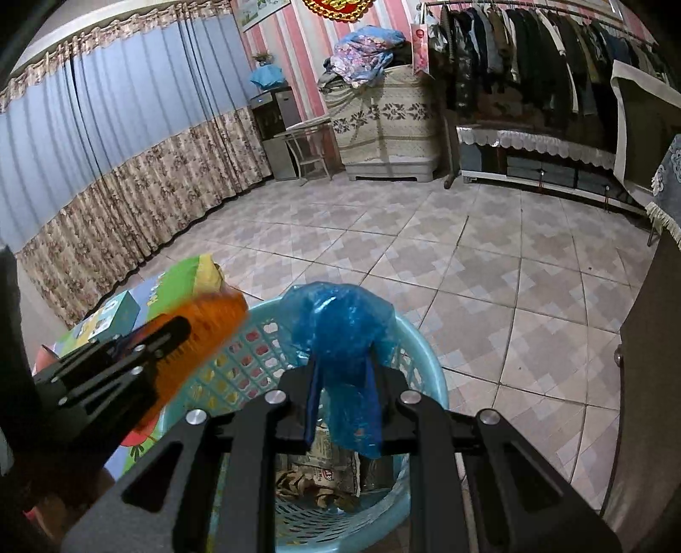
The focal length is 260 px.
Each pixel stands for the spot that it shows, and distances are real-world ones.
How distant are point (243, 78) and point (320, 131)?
123.6 centimetres

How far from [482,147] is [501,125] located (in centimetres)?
23.5

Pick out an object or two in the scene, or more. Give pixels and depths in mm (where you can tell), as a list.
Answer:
- light blue plastic basket [264,336]: 284 mm
- crumpled blue plastic bag [341,336]: 106 mm
- orange plastic wrapper [204,336]
- dark cabinet [651,383]

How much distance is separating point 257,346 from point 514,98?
2117mm

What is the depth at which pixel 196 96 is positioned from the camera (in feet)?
6.125

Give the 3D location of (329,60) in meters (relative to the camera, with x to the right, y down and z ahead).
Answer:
(-0.096, -1.748, 1.546)

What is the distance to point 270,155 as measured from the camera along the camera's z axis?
2.607 meters

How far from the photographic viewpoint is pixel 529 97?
1.061m

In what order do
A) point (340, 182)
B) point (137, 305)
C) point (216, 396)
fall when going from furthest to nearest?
point (340, 182) > point (137, 305) > point (216, 396)

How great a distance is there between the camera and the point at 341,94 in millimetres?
1573

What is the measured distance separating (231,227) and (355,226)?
1.094 meters

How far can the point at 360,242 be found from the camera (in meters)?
1.298

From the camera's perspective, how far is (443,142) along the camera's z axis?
5.498 ft

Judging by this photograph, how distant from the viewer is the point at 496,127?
1.275 m

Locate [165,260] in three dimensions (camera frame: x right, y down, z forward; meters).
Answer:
(-1.504, -0.157, 1.876)

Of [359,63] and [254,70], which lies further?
[254,70]

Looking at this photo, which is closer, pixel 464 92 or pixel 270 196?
pixel 464 92

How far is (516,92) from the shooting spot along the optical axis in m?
1.156
